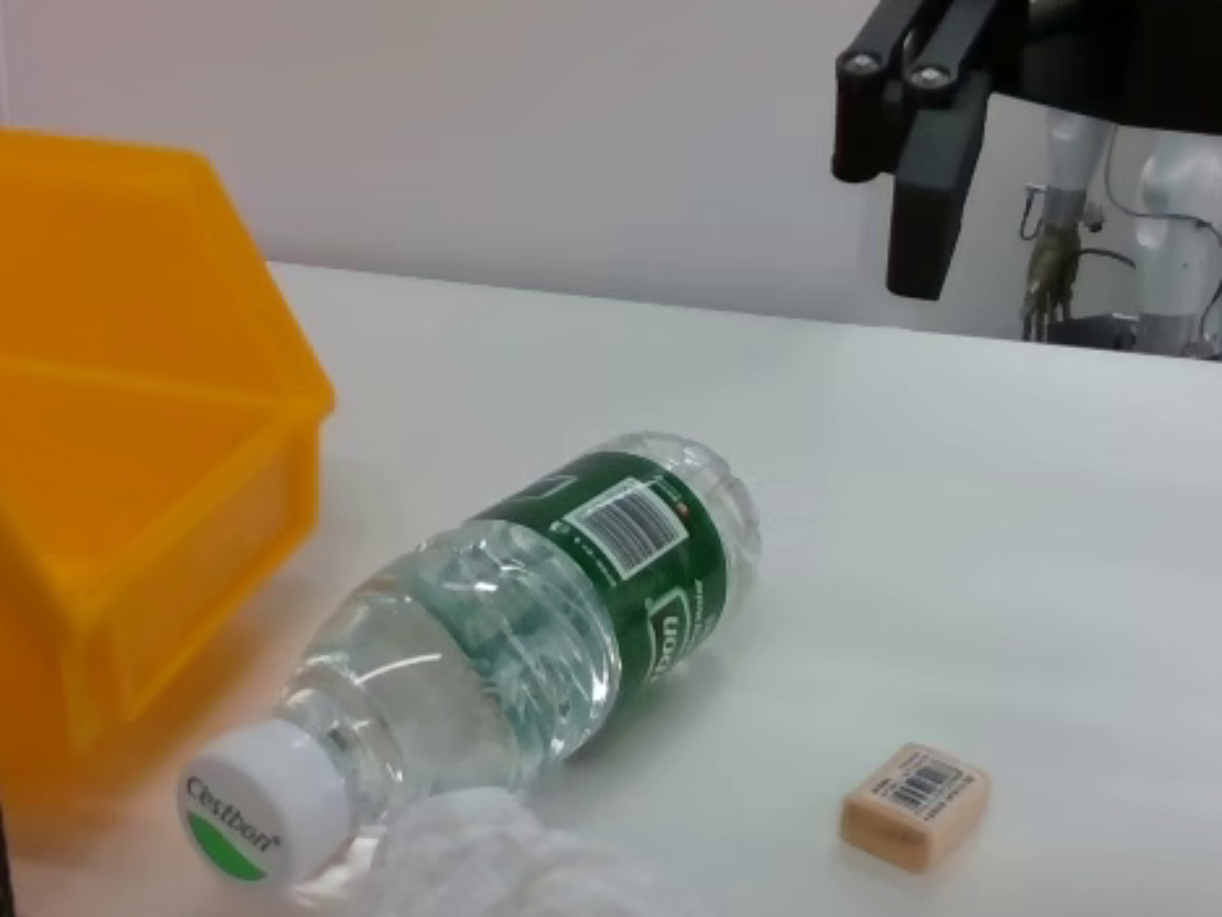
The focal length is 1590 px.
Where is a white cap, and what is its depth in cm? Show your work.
Location: (259, 798)
Edge pixels: (220, 740), (310, 874)
Size in pixels = √((310 − 220)² + (874 − 740)²) = 161 px
True size ≈ 3.1 cm
Depth = focal length × true size / size in pixels = 1590 × 3.1 / 161 = 30.6 cm
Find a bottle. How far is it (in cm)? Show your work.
Location: (486, 654)
Edge pixels: (398, 562), (539, 769)
Size in pixels = √((539 − 398)² + (769 − 562)²) = 250 px
True size ≈ 5.5 cm
Depth = focal length × true size / size in pixels = 1590 × 5.5 / 250 = 35.0 cm
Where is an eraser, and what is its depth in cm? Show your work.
Location: (923, 803)
Edge pixels: (866, 784), (970, 832)
Size in pixels = √((970 − 866)² + (832 − 784)²) = 115 px
True size ≈ 2.7 cm
Depth = focal length × true size / size in pixels = 1590 × 2.7 / 115 = 37.3 cm
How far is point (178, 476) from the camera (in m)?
0.430
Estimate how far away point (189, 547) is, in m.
0.354
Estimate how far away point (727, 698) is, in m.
0.417
